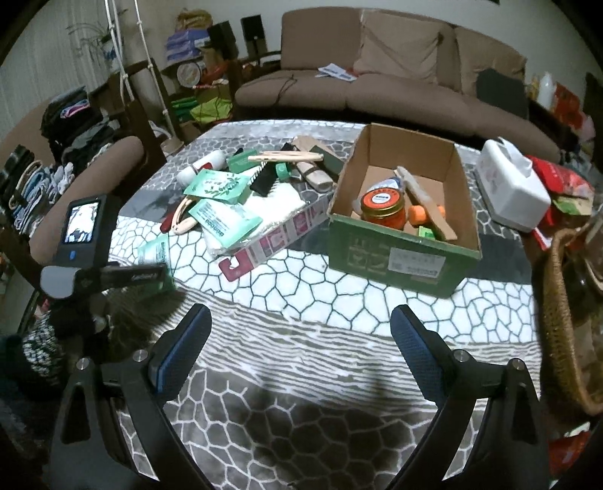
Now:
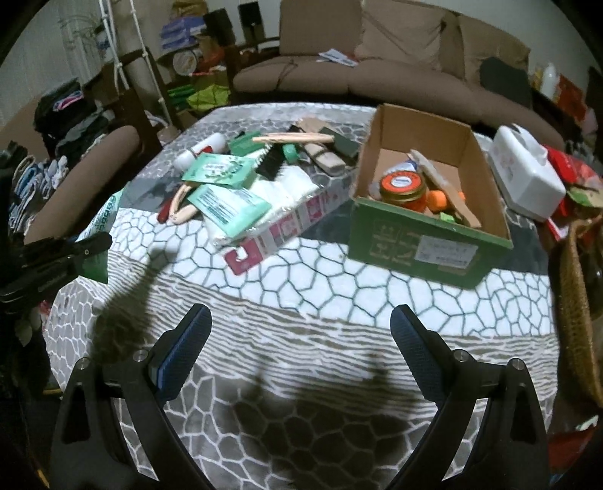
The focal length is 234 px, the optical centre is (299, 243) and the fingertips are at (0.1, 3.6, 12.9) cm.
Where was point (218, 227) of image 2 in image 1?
[215, 238]
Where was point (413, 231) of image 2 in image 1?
[385, 244]
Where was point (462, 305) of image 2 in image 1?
[437, 312]
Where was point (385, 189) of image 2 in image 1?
[366, 205]
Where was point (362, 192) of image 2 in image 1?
[342, 209]
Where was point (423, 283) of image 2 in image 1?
[399, 291]
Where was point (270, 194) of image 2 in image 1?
[262, 209]
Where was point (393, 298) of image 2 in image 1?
[368, 304]
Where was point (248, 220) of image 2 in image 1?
[242, 232]
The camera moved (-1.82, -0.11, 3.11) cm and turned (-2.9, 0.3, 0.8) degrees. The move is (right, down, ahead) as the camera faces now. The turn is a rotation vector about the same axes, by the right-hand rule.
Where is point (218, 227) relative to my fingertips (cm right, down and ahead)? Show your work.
In image 1: (215, 238)
Lens distortion: small
Corrected for the turn = (215, 238) rotated by (2.9, -0.3, -0.8) degrees = (213, 227)
Parallax in x = 213 - 218 = -5 px, too small to triangulate
Depth by eye ≈ 28.3 cm
Right of the camera ≈ -10.3 cm
Down from the camera ≈ -2.0 cm
Offset = (right, down, depth) - fingertips = (-10.3, -2.0, 28.3) - (0.1, 3.6, 12.9) = (-10.4, -5.6, 15.4) cm
Would the fingertips close on that exact spot? no
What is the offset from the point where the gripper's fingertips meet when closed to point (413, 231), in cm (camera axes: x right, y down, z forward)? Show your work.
In image 1: (385, 244)
Lens distortion: too large to triangulate
Depth by eye ≈ 18.4 cm
Right of the camera ≈ 9.9 cm
Down from the camera ≈ -1.0 cm
Offset = (right, down, depth) - fingertips = (9.9, -1.0, 18.4) - (0.1, 3.6, 12.9) = (9.8, -4.6, 5.5) cm
Would the fingertips close on that exact spot? no
